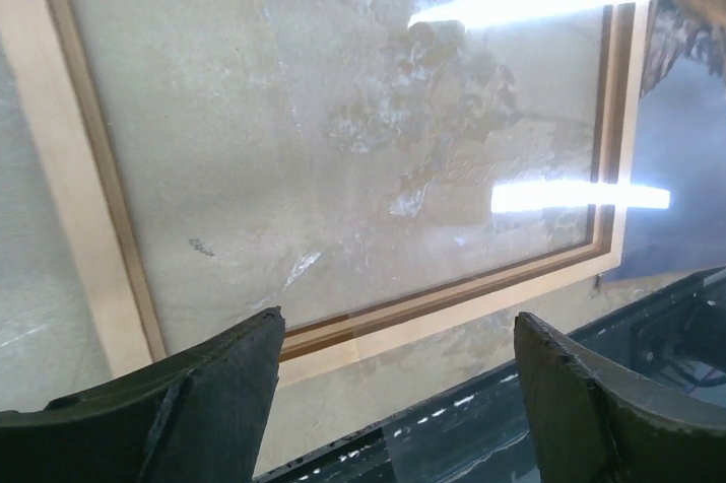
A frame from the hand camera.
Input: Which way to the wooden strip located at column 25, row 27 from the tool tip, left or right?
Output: left
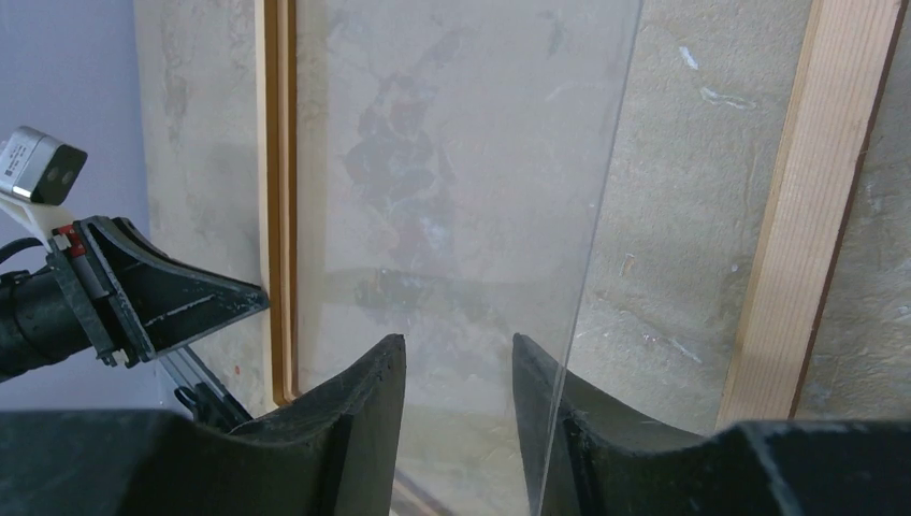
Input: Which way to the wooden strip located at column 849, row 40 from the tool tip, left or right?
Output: right
